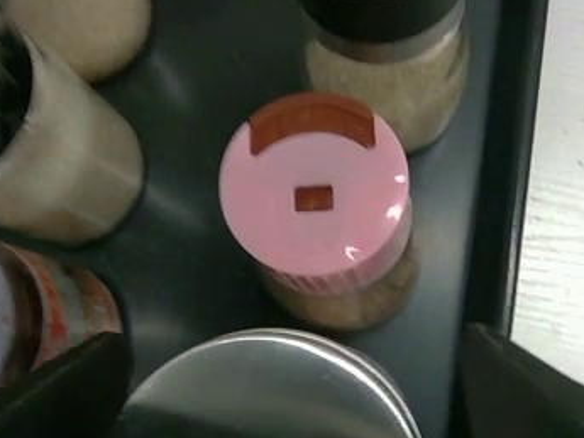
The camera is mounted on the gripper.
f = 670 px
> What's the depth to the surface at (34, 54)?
0.206 metres
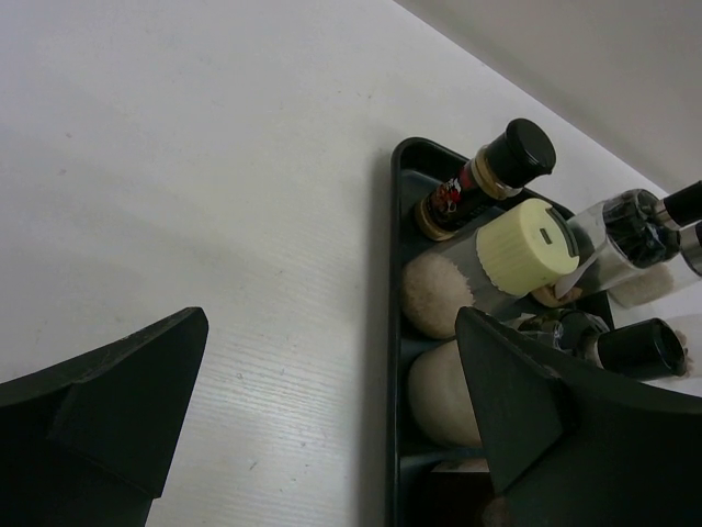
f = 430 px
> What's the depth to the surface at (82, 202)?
0.225 metres
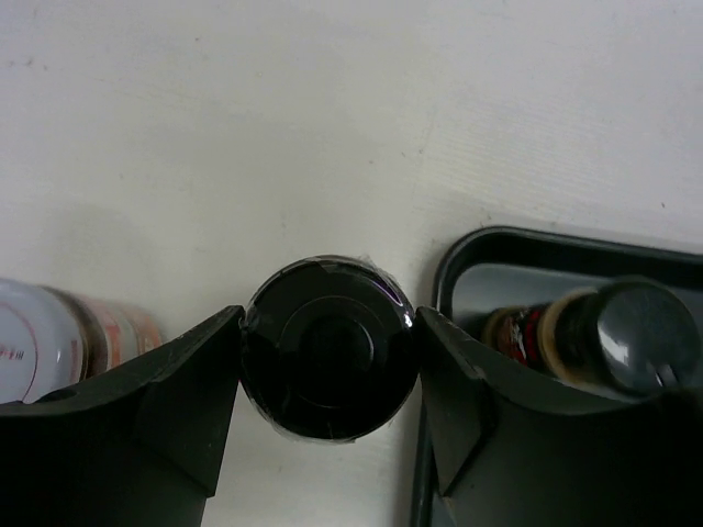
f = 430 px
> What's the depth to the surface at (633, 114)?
0.275 metres
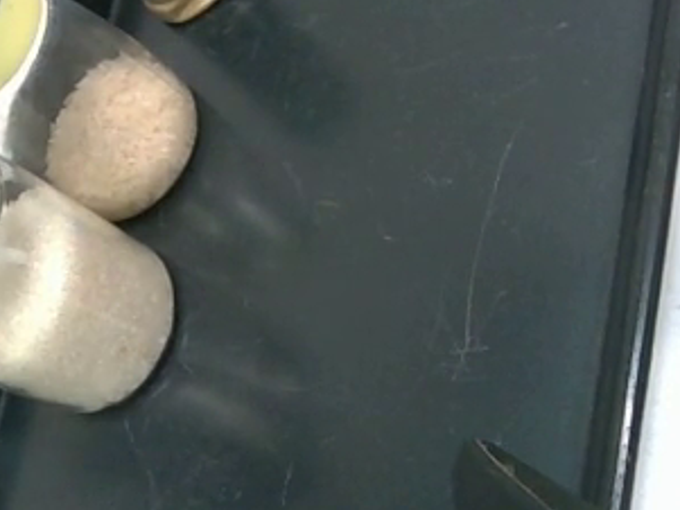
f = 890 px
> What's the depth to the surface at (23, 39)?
0.259 metres
